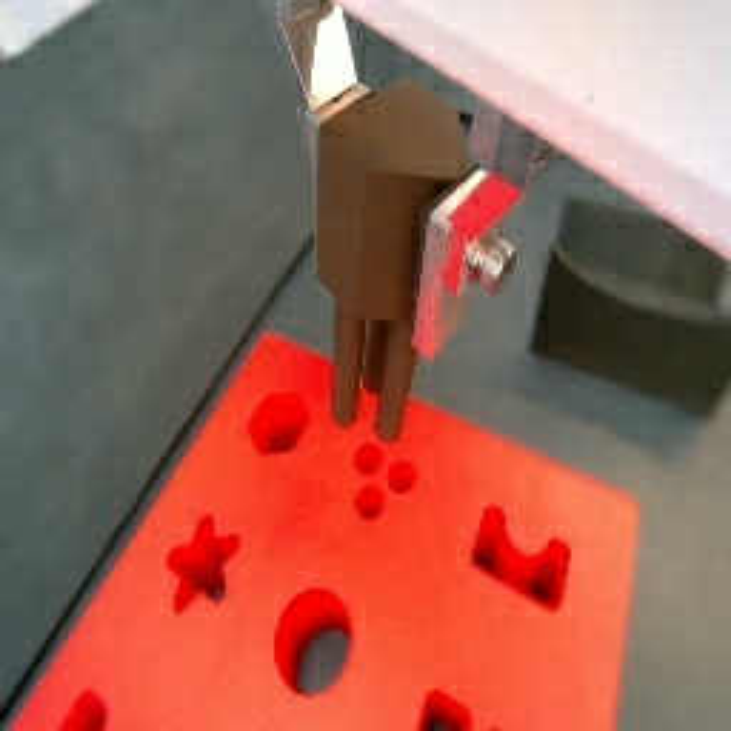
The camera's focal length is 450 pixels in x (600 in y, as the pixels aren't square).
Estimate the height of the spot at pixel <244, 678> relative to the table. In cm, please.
4.9
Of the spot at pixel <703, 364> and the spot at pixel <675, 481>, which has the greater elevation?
spot at pixel <703, 364>
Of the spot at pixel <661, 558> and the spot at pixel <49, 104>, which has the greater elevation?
spot at pixel <49, 104>
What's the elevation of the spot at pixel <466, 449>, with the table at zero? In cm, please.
5.0
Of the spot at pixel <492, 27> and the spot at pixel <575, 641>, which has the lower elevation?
spot at pixel <575, 641>
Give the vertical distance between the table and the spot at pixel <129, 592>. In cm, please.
4.9
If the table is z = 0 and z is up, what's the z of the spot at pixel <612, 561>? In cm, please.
5.0
